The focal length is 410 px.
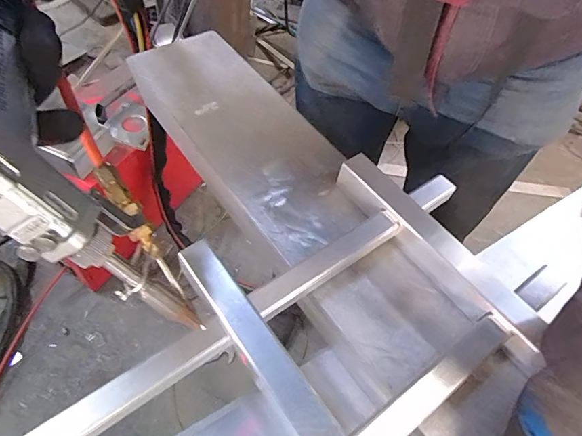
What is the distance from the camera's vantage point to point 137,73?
1.832 feet

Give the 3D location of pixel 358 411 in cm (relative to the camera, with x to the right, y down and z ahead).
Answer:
(6.2, 18.2, 39.2)

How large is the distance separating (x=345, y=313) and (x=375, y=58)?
1.112ft

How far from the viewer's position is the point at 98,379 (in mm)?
990

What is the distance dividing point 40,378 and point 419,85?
3.498ft

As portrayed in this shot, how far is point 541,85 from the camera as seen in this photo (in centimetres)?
49.3

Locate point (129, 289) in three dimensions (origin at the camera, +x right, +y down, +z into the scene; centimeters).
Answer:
(-10.6, 4.7, 26.0)

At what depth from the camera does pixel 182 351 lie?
328 mm

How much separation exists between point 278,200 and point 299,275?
11.6 cm

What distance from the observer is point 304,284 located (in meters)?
0.38

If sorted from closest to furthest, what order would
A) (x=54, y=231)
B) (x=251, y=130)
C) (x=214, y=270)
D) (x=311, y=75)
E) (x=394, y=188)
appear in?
(x=54, y=231) → (x=214, y=270) → (x=394, y=188) → (x=251, y=130) → (x=311, y=75)

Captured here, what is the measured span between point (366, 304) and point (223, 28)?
115.9 centimetres

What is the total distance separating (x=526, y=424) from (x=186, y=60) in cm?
57.0

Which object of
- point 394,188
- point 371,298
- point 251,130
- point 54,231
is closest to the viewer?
point 54,231

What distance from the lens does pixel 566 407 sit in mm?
298

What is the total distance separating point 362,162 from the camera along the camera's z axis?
1.512 feet

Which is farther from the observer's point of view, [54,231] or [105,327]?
[105,327]

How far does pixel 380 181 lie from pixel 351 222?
56 mm

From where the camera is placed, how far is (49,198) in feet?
0.68

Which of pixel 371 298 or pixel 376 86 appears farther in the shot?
pixel 376 86

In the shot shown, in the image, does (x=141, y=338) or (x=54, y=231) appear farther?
(x=141, y=338)

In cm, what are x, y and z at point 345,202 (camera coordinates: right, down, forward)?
(6.2, -1.8, 47.9)

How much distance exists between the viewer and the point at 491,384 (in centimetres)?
37.8
